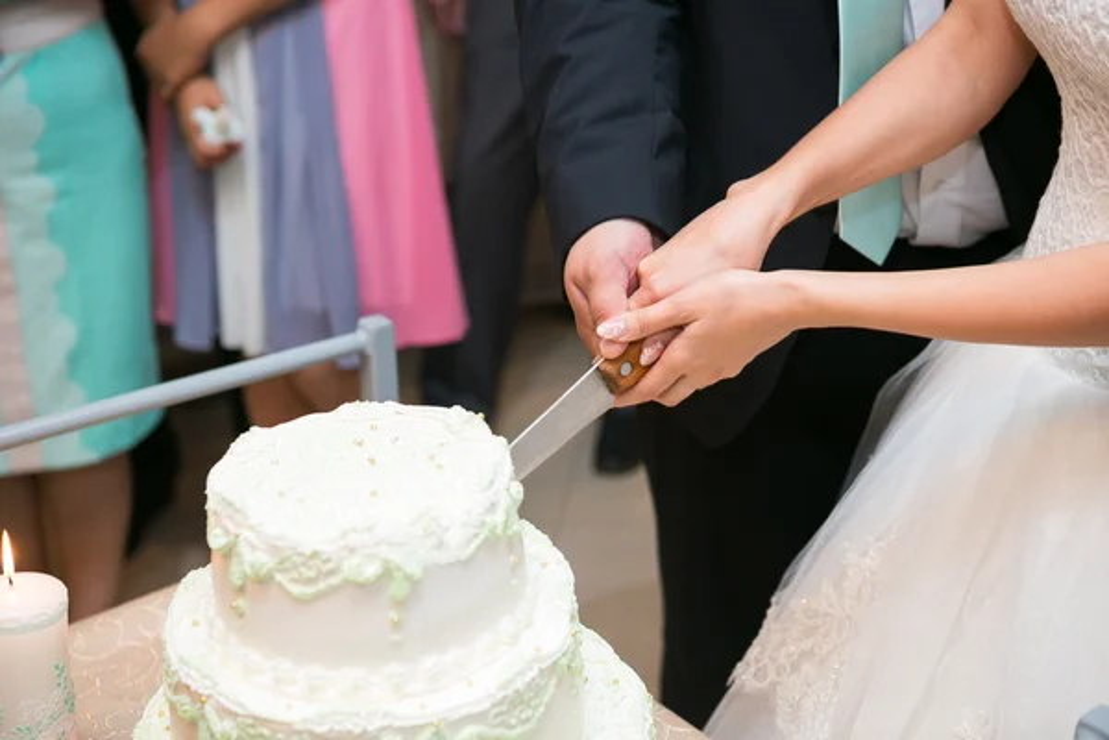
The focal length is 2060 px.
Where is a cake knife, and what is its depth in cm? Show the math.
Location: (577, 409)
Endpoints: (514, 465), (642, 350)
Size in pixels = √((642 - 514)² + (465 - 350)²) = 172 px
Real size ≈ 11.0 cm
Depth = focal length × real size / size in pixels = 2060 × 11.0 / 172 = 131.7 cm
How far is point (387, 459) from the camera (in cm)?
114.6
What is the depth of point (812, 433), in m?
1.626
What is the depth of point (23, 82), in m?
1.819
